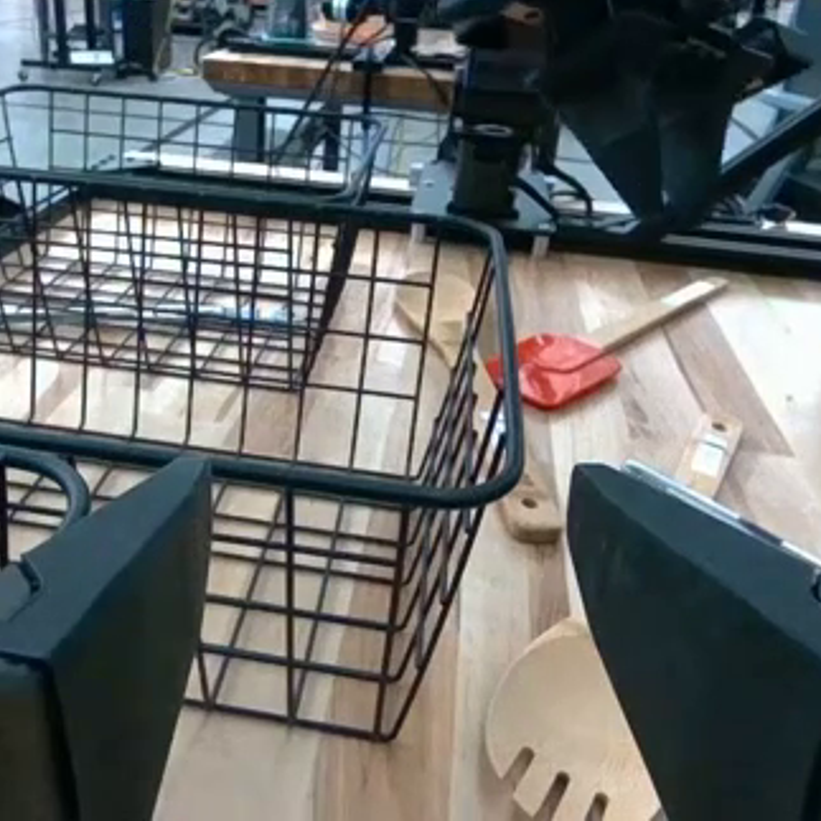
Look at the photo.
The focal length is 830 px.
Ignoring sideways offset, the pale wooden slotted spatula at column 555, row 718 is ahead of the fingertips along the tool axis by 0.141 m.
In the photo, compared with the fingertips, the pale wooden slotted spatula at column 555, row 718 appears lower.
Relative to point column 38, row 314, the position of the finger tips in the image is lower.
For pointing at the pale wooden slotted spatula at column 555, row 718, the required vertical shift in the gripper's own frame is down.
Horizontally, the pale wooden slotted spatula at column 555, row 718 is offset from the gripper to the right.
